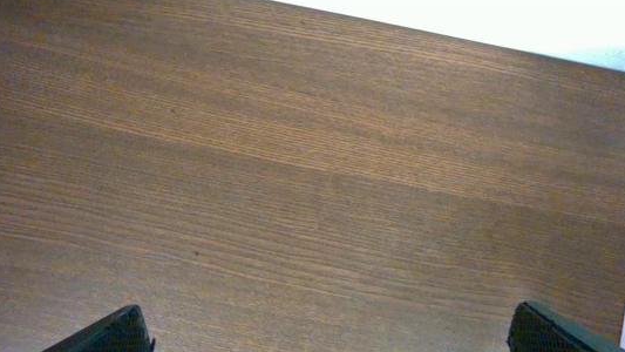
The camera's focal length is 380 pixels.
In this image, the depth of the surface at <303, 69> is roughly 36 cm.
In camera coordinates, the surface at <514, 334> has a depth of 9 cm.
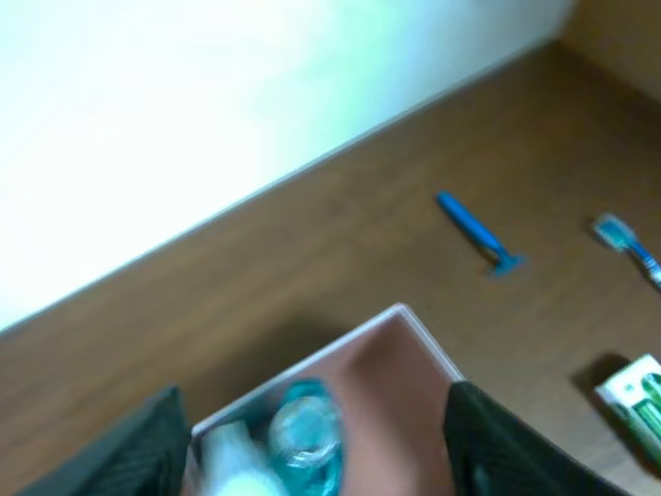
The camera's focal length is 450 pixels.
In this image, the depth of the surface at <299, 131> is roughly 49 cm.
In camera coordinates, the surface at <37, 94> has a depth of 30 cm.
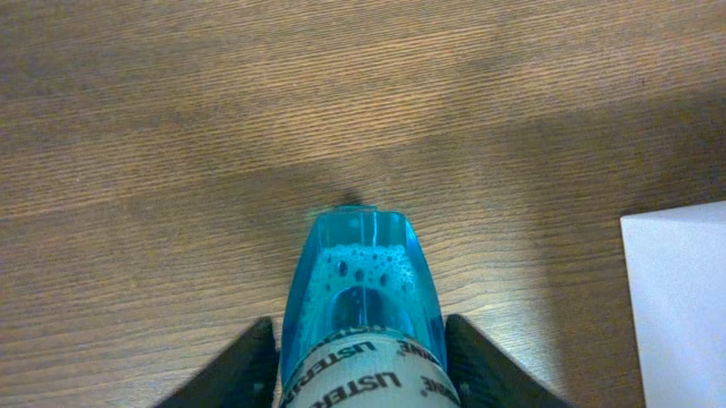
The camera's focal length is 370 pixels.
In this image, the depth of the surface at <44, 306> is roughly 21 cm.
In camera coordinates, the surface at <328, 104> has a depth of 22 cm.
